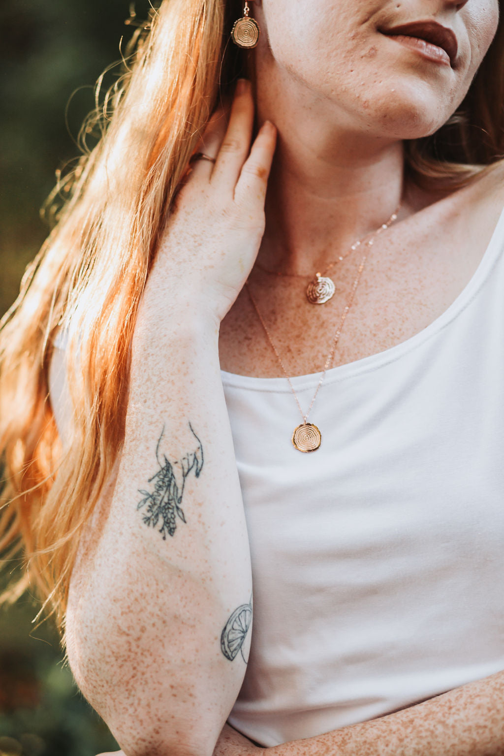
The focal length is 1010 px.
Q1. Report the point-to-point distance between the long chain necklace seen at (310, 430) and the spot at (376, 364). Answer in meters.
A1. 0.067 m

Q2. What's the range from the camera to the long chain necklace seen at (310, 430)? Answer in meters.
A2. 0.731 m

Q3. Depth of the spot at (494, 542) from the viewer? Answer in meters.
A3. 0.655 m

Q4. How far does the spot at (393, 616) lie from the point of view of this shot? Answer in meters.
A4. 0.677 m

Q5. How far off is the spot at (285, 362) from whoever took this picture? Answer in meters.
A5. 0.778 m

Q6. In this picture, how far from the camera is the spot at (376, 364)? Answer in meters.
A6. 0.729 m

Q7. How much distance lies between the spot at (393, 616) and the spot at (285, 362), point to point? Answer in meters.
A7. 0.210 m

